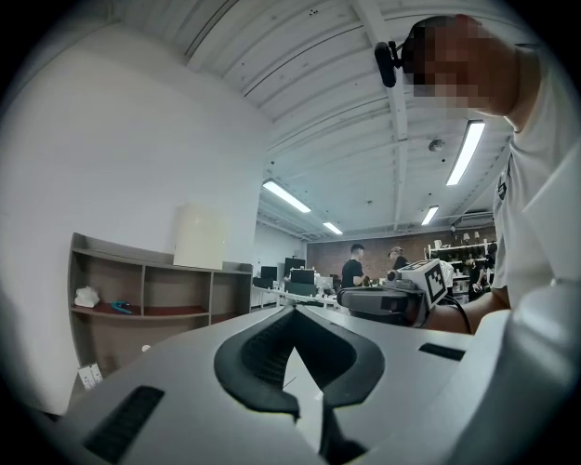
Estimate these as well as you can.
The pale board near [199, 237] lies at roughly 0.63 m from the camera.
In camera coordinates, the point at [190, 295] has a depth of 0.62 m.
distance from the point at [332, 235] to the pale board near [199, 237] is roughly 5.10 m
